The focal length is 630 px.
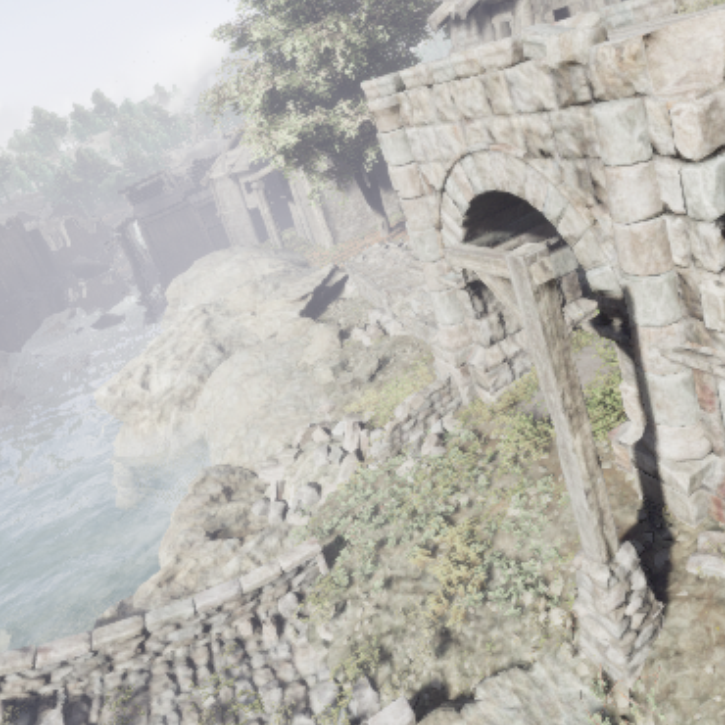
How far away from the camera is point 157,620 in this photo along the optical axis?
1063 centimetres

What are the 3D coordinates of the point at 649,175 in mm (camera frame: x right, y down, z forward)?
(3026, -1969, 6105)

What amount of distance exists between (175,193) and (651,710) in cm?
6434

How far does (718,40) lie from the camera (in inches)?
208

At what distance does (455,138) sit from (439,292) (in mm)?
3439

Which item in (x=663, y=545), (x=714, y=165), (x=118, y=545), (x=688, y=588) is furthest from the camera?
(x=118, y=545)

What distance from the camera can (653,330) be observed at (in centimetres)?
690

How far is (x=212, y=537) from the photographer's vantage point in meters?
13.9

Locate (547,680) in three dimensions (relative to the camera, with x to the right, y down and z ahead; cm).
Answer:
(225, 375, 772)

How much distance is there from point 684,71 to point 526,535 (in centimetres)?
658

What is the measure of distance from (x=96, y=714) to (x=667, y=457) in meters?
8.63

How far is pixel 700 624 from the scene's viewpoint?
22.3 feet

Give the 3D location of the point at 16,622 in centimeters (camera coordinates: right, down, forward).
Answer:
(-788, 589, 1651)

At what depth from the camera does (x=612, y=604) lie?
263 inches

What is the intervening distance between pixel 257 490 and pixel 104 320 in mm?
46722

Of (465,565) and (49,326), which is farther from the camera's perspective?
(49,326)

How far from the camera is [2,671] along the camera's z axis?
9.99 metres

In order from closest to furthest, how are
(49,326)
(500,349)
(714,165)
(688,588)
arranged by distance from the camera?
(714,165), (688,588), (500,349), (49,326)

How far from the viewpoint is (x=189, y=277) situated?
37559 mm

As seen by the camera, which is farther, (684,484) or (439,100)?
(439,100)

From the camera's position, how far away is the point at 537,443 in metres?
10.4

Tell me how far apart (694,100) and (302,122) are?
20.9 m

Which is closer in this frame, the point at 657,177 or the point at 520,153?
the point at 657,177
